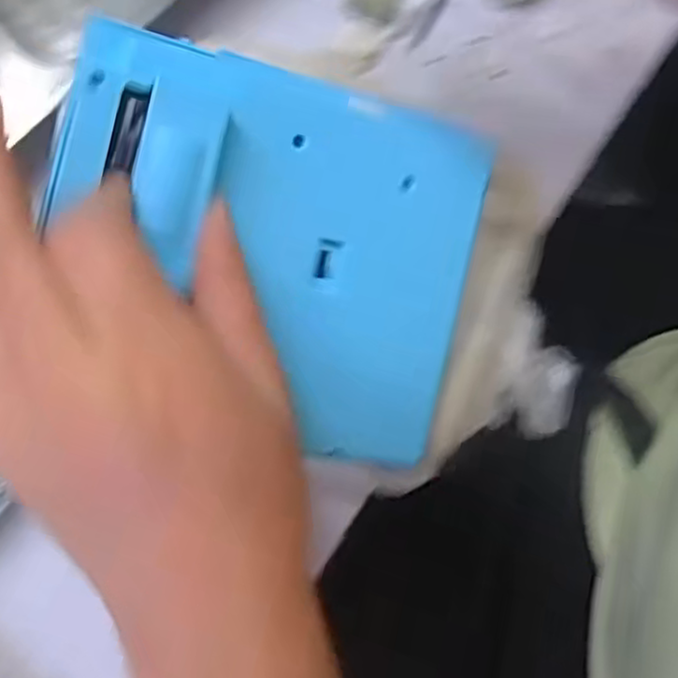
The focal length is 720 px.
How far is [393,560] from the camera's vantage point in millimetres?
430

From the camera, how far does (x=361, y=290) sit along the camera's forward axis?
261mm

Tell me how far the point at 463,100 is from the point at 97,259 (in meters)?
0.254

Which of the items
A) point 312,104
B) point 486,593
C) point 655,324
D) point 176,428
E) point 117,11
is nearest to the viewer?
point 176,428

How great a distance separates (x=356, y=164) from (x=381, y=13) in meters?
0.155

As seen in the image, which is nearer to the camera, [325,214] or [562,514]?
[325,214]

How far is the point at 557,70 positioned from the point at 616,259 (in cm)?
21.5

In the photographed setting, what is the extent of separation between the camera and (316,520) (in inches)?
12.90

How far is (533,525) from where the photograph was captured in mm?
437

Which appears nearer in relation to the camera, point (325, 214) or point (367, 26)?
point (325, 214)

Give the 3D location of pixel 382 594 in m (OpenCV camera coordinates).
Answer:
(0.020, 0.135, 0.420)

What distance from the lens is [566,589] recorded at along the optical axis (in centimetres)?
42.4

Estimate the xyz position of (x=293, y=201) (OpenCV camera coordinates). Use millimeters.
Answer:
(-16, -47, 238)

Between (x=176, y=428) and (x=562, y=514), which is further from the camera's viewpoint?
(x=562, y=514)

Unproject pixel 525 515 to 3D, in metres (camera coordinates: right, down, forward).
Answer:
(0.101, 0.095, 0.439)

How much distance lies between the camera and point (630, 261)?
547 millimetres

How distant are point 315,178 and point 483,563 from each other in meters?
0.273

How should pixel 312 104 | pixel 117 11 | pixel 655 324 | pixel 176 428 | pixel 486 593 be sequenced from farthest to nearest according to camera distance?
pixel 655 324
pixel 486 593
pixel 117 11
pixel 312 104
pixel 176 428

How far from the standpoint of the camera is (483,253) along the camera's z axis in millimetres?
317

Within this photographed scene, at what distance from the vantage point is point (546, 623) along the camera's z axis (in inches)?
16.43

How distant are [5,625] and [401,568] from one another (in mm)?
213

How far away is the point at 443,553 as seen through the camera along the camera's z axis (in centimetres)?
43.3

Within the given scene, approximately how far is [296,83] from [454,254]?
92 mm
